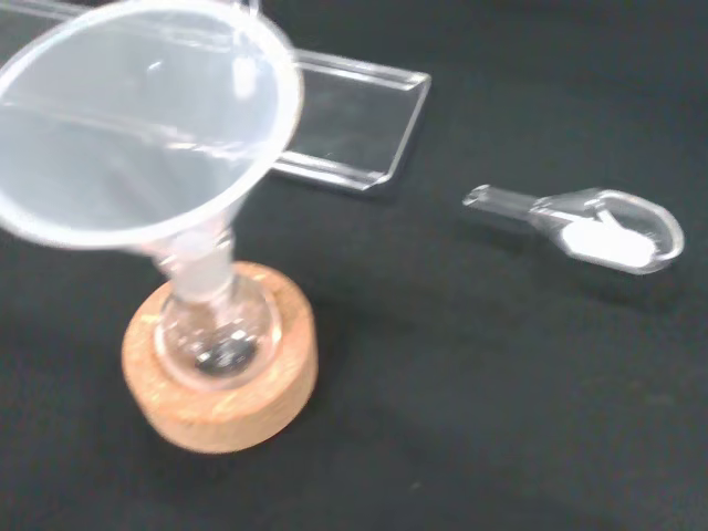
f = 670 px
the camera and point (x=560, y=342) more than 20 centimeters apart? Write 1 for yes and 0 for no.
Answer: 1
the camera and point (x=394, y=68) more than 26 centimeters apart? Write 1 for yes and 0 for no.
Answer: 1
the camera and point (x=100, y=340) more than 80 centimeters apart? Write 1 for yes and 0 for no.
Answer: 0
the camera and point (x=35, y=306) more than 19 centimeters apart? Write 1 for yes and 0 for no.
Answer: 1
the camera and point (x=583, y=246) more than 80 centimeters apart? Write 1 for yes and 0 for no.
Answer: 0
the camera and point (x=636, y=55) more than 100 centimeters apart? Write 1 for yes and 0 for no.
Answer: 0
